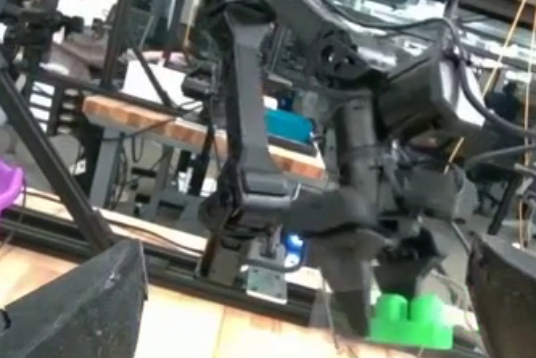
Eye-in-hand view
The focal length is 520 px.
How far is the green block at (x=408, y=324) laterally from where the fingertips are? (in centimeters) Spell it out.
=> right by eleven centimetres
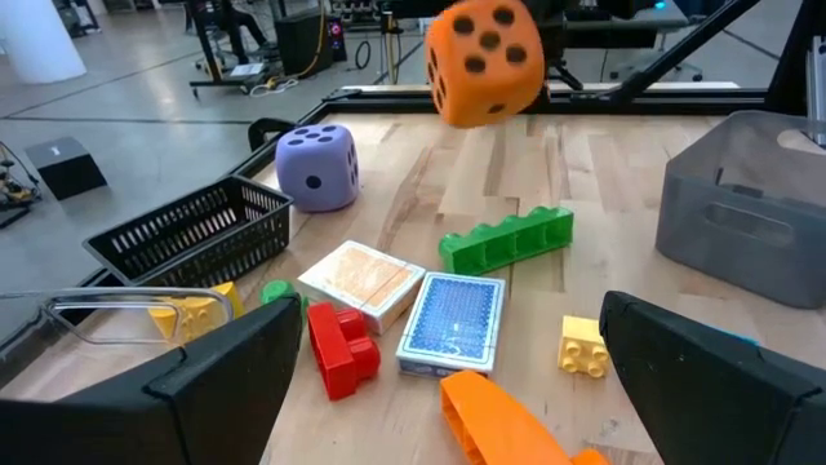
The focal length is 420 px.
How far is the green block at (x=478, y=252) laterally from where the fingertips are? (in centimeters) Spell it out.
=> right by four centimetres
